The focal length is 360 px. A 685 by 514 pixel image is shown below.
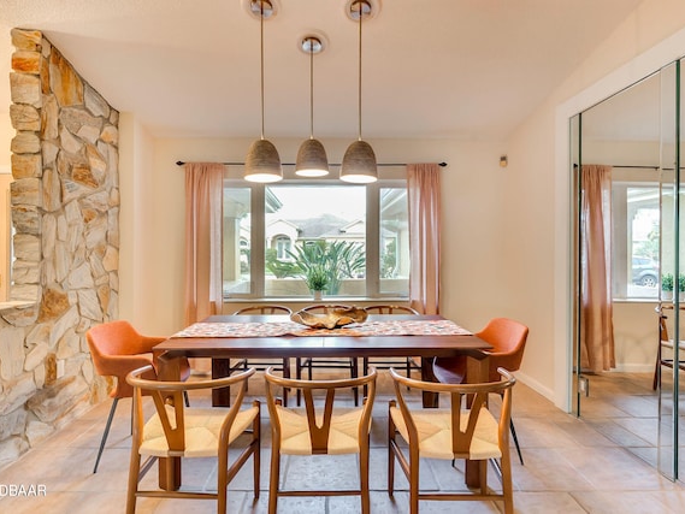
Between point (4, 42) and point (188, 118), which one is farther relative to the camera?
point (188, 118)

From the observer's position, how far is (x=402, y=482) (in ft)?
6.49

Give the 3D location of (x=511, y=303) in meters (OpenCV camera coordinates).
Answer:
(1.74, 0.48, 3.74)

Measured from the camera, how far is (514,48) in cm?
259

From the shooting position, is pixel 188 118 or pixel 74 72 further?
pixel 188 118

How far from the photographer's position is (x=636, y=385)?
247 centimetres

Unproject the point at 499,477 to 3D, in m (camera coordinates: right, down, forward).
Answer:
(0.88, 1.24, 2.03)

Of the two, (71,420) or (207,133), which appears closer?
(71,420)

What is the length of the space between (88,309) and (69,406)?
71 cm

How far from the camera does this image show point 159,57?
100 inches

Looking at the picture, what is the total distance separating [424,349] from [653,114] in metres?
2.05

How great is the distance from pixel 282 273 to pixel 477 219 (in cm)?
218

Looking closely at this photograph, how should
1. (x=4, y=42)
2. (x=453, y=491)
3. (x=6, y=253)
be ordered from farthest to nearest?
(x=6, y=253), (x=4, y=42), (x=453, y=491)

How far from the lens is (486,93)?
3.09 meters

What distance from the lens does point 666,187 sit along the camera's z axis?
2.15 m

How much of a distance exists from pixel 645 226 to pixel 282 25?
2.69 m

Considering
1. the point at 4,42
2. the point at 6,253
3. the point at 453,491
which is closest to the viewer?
the point at 453,491

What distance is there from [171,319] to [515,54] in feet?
12.7

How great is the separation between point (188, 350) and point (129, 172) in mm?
2198

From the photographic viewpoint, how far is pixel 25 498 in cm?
179

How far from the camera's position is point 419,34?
8.00ft

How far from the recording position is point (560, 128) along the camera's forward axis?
2934 mm

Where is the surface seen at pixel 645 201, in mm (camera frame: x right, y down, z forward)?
(1945, -356, 2344)
